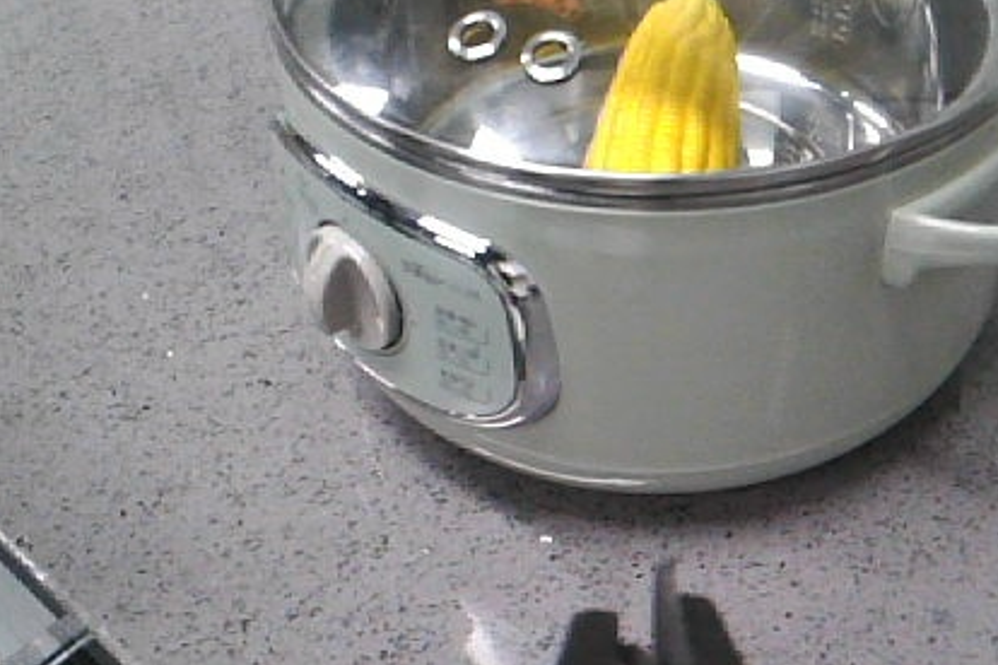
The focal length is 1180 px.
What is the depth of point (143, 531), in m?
0.389
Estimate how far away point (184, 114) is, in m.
0.551
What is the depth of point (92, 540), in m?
0.387
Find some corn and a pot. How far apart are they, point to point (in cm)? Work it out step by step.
Corn: at (671, 104), depth: about 38.9 cm
Pot: at (601, 328), depth: about 31.5 cm
Offset in the image plane: about 7.9 cm
Depth offset = 38.9 - 31.5 = 7.4 cm
Straight-line distance = sqrt(offset in the image plane^2 + depth offset^2) = sqrt(7.9^2 + 7.4^2) = 10.8 cm
